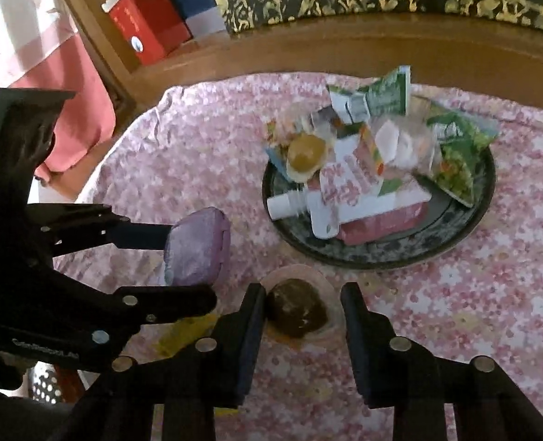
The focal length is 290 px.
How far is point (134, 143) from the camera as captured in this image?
417mm

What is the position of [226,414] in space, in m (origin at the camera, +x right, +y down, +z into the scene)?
(-0.030, 0.116, 0.141)

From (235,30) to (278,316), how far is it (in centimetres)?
41.4

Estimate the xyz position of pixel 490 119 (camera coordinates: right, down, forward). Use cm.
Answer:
(17.7, -8.4, 17.0)

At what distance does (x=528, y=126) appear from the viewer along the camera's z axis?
14.7 cm

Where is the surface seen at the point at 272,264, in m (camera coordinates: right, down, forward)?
(0.000, 0.030, 0.193)

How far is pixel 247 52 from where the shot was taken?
0.329 meters

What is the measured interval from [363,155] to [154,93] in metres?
0.586

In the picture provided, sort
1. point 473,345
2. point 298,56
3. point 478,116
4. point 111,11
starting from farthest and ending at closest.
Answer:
point 111,11
point 298,56
point 478,116
point 473,345

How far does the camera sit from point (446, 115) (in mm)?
157

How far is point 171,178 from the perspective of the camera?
317mm

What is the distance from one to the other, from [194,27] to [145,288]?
631 millimetres

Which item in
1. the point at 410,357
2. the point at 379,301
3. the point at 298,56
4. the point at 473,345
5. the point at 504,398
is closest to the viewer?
the point at 504,398

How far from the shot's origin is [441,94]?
0.665 feet

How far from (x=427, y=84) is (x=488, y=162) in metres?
0.108

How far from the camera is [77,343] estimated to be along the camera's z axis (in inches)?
3.42

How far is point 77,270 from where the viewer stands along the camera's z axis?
0.282 m

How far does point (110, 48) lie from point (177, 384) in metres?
0.788

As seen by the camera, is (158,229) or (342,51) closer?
(158,229)

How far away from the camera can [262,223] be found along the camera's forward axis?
21.9 cm

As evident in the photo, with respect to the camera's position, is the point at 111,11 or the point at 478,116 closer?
the point at 478,116

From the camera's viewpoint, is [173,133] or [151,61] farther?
[151,61]

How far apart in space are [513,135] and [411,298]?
0.157 metres
